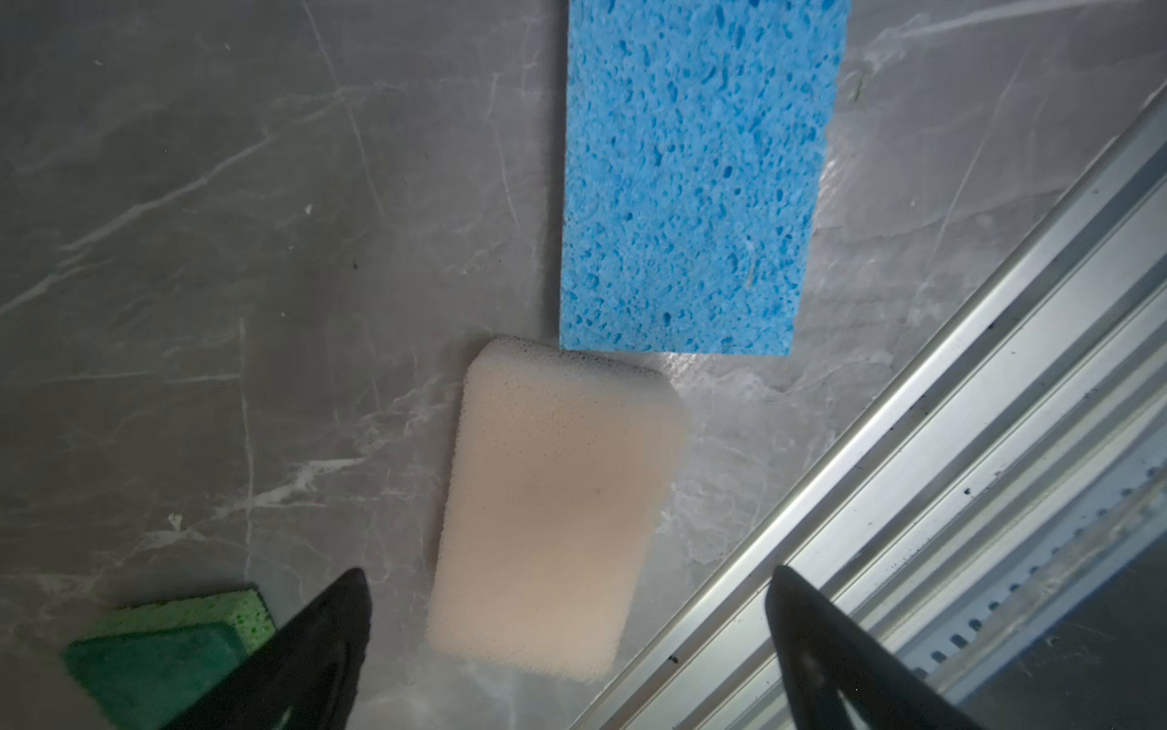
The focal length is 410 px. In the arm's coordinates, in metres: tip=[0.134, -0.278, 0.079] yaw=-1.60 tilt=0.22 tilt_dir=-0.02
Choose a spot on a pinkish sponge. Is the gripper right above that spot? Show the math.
Pinkish sponge: at (549, 512)
Where the gripper would land: (571, 495)
Offset right in the picture ≈ -0.007 m
Offset up in the picture ≈ -0.006 m
Picture right, in the arm's axes = (cos(yaw), sin(yaw)) = (cos(-1.60), sin(-1.60)) = (-0.029, -1.000)
Picture up, in the arm's axes = (-sin(yaw), cos(yaw)) = (1.000, -0.029)
Move = offset right × picture right + offset up × picture up = -0.007 × (-0.029, -1.000) + (-0.006) × (1.000, -0.029) = (-0.006, 0.007) m
Target = tip + move = (0.134, -0.278) + (-0.006, 0.007) = (0.128, -0.271) m
Distance to move = √((-0.006)² + 0.007²) = 0.009 m
Lined up (within 0.02 m)? 0.009 < 0.02, so yes
